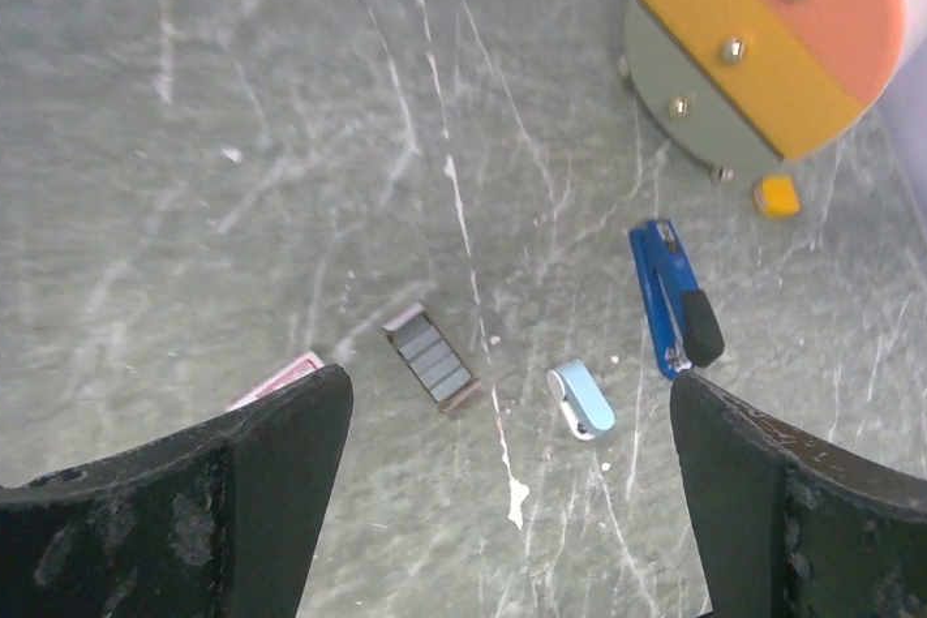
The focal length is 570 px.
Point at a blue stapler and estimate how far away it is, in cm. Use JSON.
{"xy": [665, 275], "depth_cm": 51.6}
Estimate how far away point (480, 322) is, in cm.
47.8
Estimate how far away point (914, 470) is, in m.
0.59
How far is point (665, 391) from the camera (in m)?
0.52
